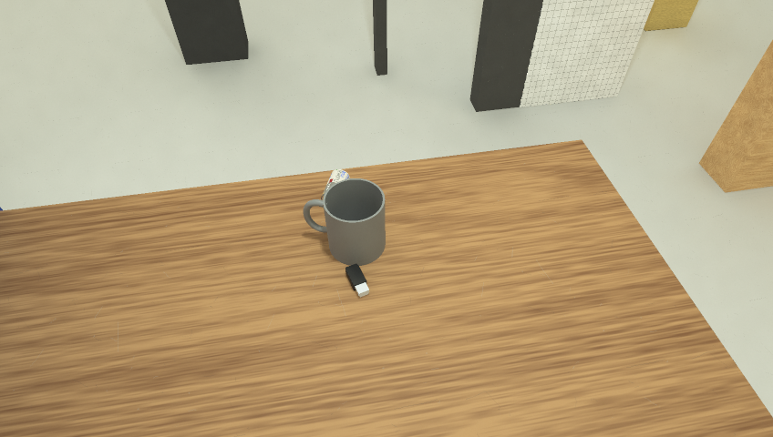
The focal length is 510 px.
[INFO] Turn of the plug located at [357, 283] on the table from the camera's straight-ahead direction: 24 deg
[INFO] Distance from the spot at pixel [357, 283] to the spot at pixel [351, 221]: 9 cm
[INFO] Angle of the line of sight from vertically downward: 42 deg
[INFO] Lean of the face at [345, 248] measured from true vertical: 0 deg
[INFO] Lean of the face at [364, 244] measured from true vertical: 0 deg
